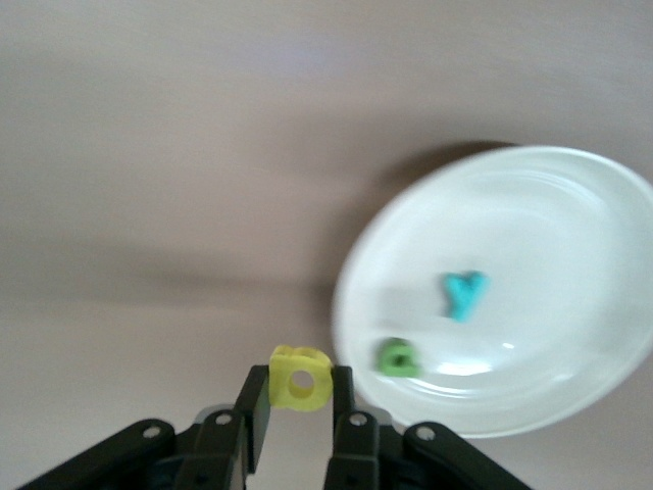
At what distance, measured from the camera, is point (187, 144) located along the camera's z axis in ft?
0.685

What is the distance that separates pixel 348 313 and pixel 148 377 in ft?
0.484

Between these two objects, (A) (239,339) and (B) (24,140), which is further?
(A) (239,339)

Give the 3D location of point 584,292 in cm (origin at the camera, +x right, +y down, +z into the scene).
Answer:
(16.1, 2.9, 24.7)

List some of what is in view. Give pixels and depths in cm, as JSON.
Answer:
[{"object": "beige plate", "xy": [571, 194], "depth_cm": 21.8}]

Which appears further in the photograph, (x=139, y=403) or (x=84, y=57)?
(x=139, y=403)

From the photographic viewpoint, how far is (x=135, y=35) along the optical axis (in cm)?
18.7

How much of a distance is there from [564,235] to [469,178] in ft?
0.243

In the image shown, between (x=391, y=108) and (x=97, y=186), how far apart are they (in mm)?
165

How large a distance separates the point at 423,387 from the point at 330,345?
0.235 feet

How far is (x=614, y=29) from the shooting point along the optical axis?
194 millimetres

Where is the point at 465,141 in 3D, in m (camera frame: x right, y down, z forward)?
(0.074, -0.057, 0.214)

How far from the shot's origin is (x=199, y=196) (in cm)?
22.0

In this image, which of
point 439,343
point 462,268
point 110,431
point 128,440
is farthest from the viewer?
point 110,431

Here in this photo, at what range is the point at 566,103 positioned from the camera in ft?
0.682

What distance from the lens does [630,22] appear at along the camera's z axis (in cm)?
19.4

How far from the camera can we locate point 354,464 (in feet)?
0.301

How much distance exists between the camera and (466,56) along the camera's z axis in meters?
0.197
